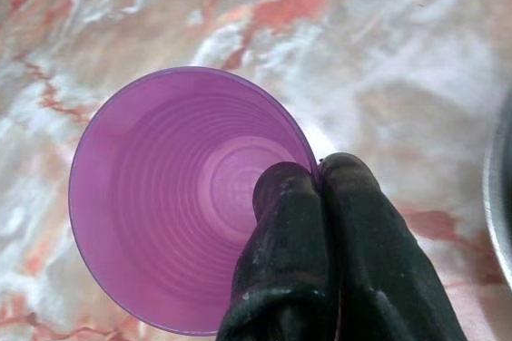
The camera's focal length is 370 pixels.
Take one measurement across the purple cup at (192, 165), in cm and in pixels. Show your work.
Physical size ≈ 8.0 cm
Opposite edges: (109, 295), (246, 81)
Size in the image = √((246 - 109)² + (295 - 81)²) = 254 px
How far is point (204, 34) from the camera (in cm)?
30.0
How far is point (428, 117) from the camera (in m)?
0.184
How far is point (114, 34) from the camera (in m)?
0.368
